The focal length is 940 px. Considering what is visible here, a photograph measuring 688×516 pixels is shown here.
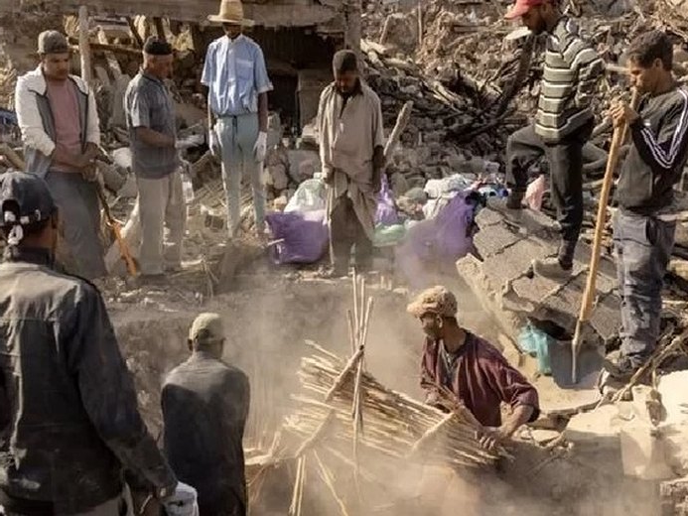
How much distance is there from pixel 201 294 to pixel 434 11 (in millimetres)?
15500

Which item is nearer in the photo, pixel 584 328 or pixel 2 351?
pixel 2 351

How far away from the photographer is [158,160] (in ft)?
24.1

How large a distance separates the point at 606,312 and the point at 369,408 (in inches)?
98.7

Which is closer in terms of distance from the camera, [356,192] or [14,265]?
[14,265]

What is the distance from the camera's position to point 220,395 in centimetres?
416

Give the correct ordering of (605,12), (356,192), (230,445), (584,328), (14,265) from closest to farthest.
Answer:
(14,265) < (230,445) < (584,328) < (356,192) < (605,12)

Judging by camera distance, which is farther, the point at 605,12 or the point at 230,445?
the point at 605,12

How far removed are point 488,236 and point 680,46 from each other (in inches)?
542

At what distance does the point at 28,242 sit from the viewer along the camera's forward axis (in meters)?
3.31

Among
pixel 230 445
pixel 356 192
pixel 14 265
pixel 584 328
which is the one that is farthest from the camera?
pixel 356 192

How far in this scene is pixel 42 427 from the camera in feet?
11.0

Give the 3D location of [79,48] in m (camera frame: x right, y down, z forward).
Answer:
(-3.15, -2.50, 11.21)

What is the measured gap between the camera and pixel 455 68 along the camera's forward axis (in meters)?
16.1

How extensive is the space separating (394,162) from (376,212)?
3.03 metres

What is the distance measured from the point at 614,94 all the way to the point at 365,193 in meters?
7.59

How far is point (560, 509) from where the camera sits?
5.09 meters

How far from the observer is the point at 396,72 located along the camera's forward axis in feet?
51.1

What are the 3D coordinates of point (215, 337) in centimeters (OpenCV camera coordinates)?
(-58, 36, 427)

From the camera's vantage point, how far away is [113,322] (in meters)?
7.11

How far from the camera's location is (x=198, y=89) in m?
13.1

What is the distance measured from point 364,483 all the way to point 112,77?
9.13 meters

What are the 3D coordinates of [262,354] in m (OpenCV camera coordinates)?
(-0.65, 0.78, 7.51)
